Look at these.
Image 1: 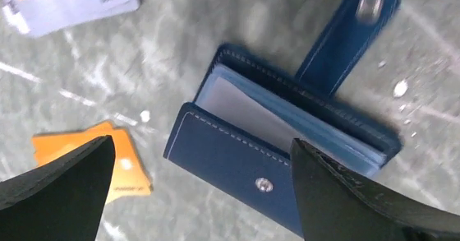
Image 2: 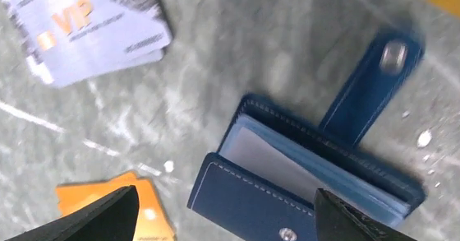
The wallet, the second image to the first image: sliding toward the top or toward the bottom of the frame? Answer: toward the top
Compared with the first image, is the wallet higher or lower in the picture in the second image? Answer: lower
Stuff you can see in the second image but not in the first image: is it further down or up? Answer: up
